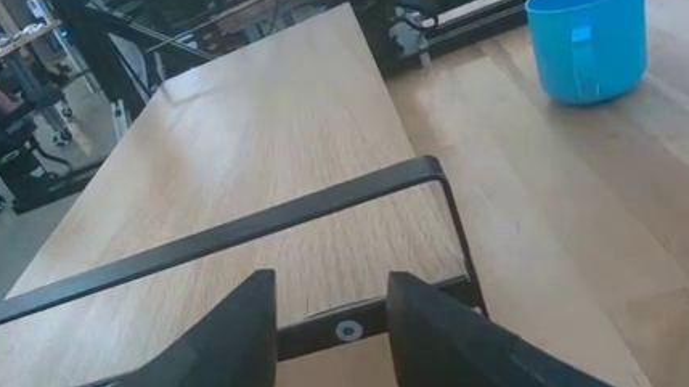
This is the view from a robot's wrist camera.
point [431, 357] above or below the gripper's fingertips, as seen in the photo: below
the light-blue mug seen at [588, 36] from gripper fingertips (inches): 16
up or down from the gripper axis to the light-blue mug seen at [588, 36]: up
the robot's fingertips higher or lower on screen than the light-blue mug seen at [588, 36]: lower
